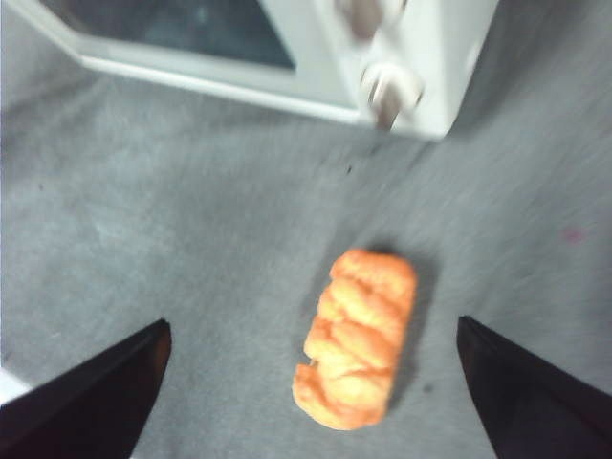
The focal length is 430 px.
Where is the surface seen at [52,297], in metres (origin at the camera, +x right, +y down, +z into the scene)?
(-0.229, 0.061, 0.380)

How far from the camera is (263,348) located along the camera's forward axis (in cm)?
30.9

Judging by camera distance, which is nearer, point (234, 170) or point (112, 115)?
point (234, 170)

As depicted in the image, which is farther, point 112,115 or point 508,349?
point 112,115

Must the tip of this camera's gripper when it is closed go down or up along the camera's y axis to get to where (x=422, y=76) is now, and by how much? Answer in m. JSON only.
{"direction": "up", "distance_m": 0.112}

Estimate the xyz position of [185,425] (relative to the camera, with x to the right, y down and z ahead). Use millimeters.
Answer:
(-91, 140, 308)

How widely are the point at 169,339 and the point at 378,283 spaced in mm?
165

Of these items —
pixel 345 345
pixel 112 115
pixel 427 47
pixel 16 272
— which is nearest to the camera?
pixel 427 47

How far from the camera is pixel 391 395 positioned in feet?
0.904

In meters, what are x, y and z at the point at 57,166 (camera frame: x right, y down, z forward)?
(-0.254, -0.061, 0.430)

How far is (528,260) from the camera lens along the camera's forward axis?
0.909 feet

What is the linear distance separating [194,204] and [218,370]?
0.457 ft

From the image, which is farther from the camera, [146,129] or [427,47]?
[146,129]

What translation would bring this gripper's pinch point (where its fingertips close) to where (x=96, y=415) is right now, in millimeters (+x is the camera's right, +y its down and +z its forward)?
(-45, 8, -36)

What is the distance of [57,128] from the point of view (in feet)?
1.473

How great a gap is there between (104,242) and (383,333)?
0.264 meters

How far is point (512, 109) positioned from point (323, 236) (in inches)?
6.46

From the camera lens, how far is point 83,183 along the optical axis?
41.3 centimetres

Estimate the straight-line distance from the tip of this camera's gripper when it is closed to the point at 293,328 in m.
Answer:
0.190

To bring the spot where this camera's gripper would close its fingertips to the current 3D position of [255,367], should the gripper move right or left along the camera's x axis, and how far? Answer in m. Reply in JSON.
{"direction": "left", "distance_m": 0.042}

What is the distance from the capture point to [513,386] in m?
0.093

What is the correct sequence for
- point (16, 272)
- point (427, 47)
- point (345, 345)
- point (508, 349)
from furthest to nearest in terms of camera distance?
1. point (16, 272)
2. point (345, 345)
3. point (427, 47)
4. point (508, 349)

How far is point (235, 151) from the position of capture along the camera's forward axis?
37.3cm

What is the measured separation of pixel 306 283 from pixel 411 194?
0.101 metres

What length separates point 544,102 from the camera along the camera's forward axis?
307 mm

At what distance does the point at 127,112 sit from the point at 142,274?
0.172 meters

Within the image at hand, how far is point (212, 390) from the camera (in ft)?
1.018
